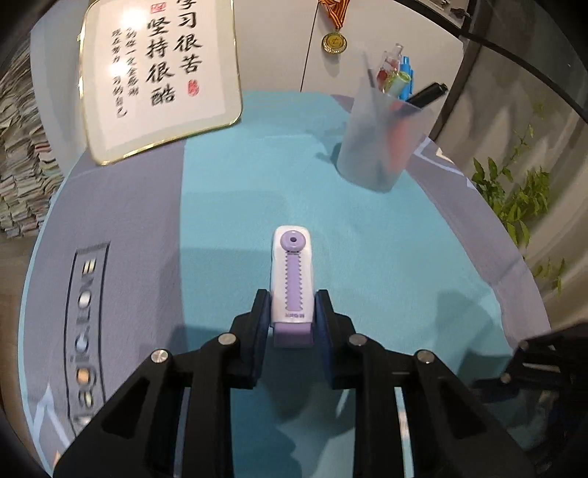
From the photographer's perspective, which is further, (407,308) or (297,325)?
(407,308)

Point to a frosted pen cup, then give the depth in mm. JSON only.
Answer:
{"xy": [382, 139], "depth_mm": 165}

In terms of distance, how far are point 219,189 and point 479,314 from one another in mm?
252

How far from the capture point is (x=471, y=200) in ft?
0.808

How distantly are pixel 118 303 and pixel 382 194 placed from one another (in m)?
0.241

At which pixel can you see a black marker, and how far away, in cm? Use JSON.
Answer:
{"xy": [428, 93], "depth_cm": 12.1}

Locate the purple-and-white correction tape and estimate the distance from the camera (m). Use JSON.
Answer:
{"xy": [291, 279], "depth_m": 0.119}

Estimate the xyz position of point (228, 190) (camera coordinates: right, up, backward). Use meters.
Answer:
(-0.055, 0.041, -0.178)

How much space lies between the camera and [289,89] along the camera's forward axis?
509 mm

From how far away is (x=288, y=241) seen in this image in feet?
0.440

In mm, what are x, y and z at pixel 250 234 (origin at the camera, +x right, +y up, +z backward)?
(-31, 4, -157)

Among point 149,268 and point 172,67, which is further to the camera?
point 172,67

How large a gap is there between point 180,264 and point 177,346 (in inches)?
2.12

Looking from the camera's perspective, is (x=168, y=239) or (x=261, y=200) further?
(x=261, y=200)

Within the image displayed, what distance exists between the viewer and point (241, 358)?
72 millimetres

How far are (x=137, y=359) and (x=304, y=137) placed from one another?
0.267 m

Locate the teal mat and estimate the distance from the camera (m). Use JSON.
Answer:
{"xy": [367, 257], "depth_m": 0.160}

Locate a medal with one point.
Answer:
(334, 41)

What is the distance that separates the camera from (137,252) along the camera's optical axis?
131 millimetres

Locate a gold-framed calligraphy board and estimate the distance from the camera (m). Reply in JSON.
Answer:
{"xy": [158, 74], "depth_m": 0.162}

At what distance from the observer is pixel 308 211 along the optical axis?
178 millimetres

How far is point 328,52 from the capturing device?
0.427 meters

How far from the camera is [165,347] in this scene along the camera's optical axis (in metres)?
0.100
